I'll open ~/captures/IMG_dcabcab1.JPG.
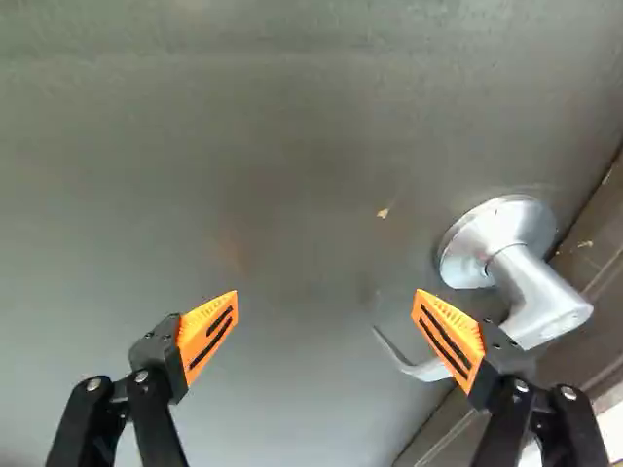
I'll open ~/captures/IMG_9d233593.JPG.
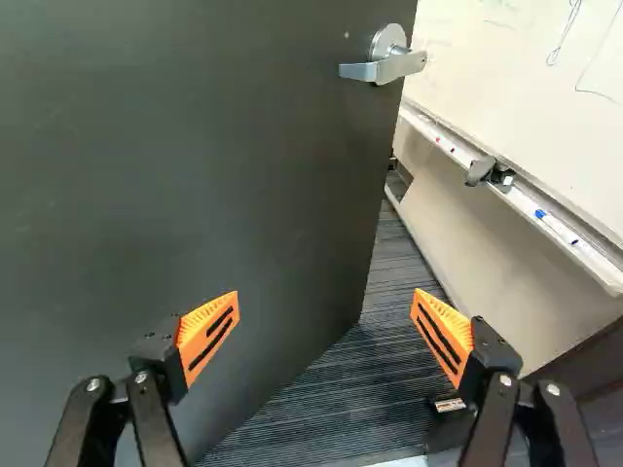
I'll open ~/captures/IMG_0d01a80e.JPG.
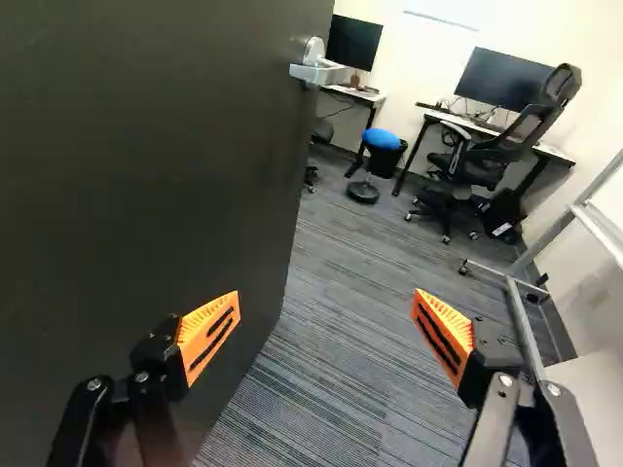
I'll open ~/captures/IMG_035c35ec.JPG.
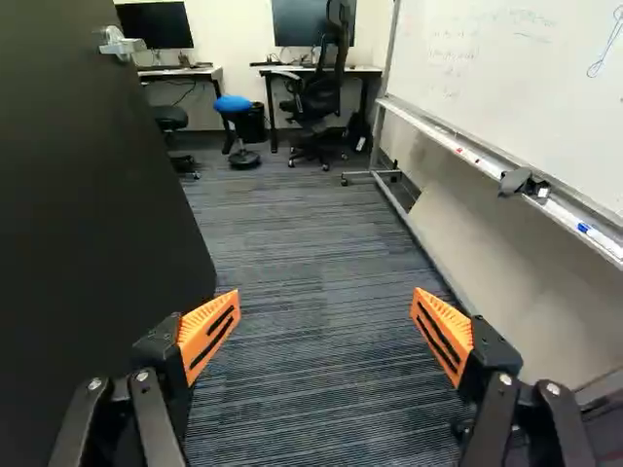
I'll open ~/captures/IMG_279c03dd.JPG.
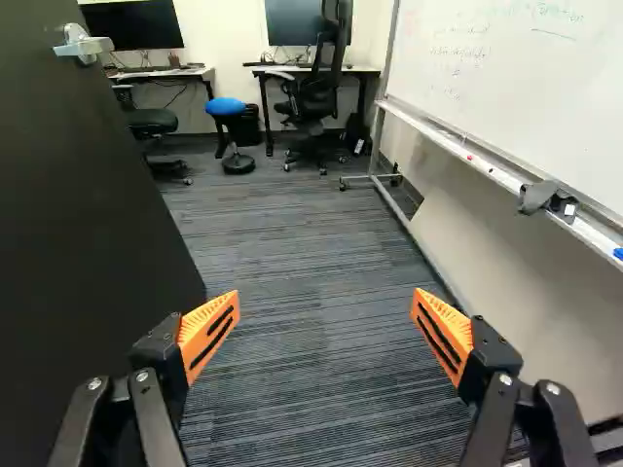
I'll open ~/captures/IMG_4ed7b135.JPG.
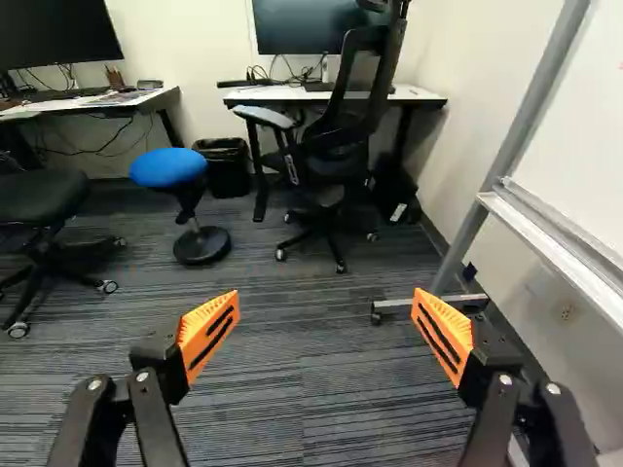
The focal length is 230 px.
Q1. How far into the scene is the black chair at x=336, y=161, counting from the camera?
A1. 107 cm

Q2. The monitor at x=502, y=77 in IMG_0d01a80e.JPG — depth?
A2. 179 cm

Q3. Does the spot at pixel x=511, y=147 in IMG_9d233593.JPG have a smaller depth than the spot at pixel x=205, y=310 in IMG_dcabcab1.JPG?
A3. no

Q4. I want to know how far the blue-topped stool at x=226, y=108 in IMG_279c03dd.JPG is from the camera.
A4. 184 cm

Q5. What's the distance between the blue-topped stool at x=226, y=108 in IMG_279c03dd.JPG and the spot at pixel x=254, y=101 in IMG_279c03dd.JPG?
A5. 103 cm

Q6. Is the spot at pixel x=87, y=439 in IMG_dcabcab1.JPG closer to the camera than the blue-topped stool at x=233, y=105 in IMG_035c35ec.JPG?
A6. yes

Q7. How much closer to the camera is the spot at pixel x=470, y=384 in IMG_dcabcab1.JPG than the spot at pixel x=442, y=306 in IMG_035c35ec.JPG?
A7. 4 cm

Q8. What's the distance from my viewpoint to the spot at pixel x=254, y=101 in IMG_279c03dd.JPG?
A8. 269 cm

